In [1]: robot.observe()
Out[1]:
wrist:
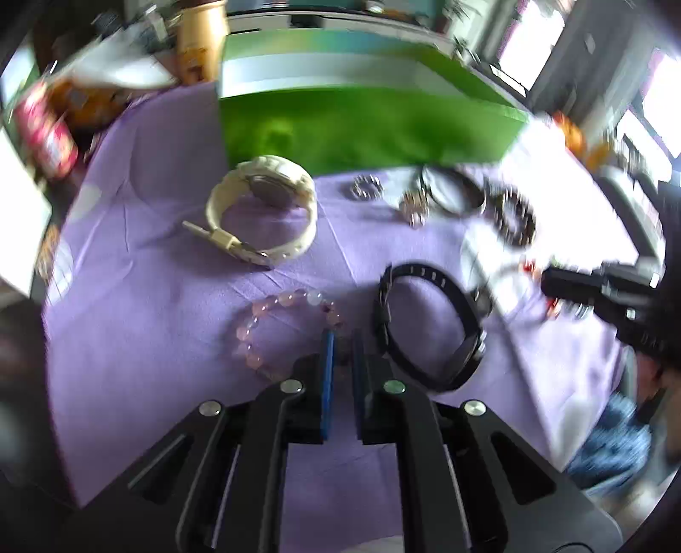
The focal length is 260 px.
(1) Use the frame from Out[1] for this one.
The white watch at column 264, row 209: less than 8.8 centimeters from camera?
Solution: no
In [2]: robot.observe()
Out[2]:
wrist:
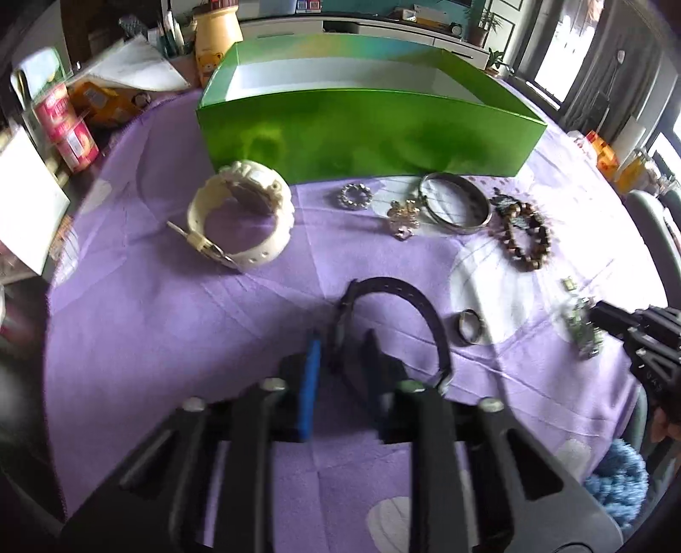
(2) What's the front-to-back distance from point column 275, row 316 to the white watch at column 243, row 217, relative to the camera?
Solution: The white watch at column 243, row 217 is farther from the camera than point column 275, row 316 by 2.8 centimeters.
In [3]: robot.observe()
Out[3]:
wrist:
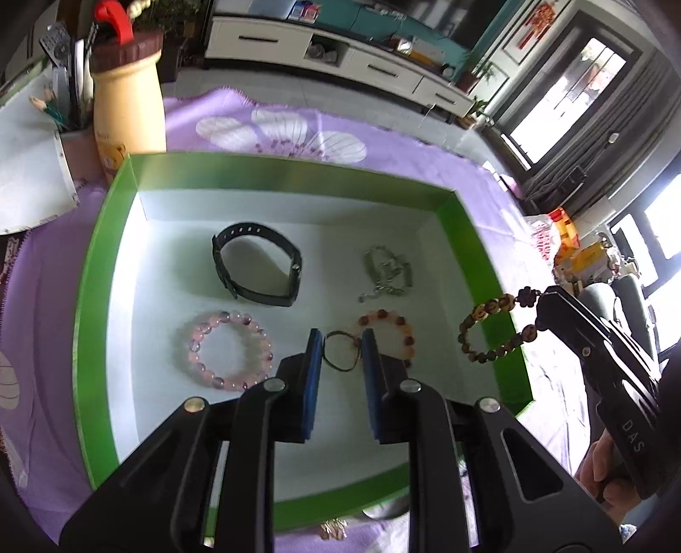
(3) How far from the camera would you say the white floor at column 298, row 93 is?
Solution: The white floor at column 298, row 93 appears at a camera distance of 123.5 centimeters.
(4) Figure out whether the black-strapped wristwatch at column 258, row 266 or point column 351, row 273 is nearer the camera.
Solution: When point column 351, row 273 and the black-strapped wristwatch at column 258, row 266 are compared by distance to the camera, the closer is the black-strapped wristwatch at column 258, row 266.
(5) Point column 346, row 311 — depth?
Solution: The camera sees point column 346, row 311 at a depth of 20.4 centimeters.
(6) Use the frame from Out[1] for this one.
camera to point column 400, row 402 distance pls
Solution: Relative to the camera, point column 400, row 402 sits at a depth of 6.9 centimeters.
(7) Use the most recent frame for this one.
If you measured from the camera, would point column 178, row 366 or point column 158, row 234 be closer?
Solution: When point column 178, row 366 and point column 158, row 234 are compared by distance to the camera, the closer is point column 178, row 366.
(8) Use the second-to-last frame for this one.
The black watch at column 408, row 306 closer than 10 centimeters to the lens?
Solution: no
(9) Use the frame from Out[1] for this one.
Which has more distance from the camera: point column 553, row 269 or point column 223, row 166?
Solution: Of point column 223, row 166 and point column 553, row 269, the camera is farther from point column 223, row 166.
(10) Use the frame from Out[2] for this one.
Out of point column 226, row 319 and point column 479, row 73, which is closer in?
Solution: Of point column 226, row 319 and point column 479, row 73, the lower depth value goes to point column 226, row 319.
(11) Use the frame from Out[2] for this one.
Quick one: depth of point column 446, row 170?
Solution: The z-distance from the camera to point column 446, row 170 is 19.6 centimeters.
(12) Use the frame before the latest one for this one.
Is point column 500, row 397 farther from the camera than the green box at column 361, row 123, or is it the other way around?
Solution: Depth comparison of point column 500, row 397 and the green box at column 361, row 123: the farther is the green box at column 361, row 123.
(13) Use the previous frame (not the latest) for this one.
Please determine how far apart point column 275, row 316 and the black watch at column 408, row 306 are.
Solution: A string stretched from point column 275, row 316 to the black watch at column 408, row 306 would measure 7.3 centimeters.
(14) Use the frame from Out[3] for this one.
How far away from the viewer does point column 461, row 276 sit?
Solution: Measured from the camera, point column 461, row 276 is 22.4 centimeters away.
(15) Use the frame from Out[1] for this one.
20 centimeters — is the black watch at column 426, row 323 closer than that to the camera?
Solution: yes
